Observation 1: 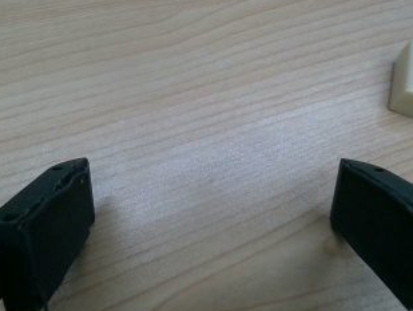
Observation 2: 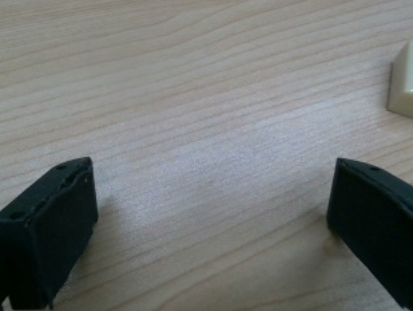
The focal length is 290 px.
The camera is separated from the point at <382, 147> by 12.2 cm.
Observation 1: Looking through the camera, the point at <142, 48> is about 13.9 cm away.
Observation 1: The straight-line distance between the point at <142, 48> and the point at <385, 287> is 13.6 cm.
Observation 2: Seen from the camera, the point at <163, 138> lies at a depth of 11.7 cm.
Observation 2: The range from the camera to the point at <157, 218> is 10.1 cm.
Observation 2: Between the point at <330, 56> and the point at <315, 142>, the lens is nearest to the point at <315, 142>.
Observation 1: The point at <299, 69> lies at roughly 13.9 cm from the camera.
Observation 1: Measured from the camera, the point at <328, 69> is 14.0 cm away.
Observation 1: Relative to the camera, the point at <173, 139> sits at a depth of 11.6 cm.
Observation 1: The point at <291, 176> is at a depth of 11.2 cm.
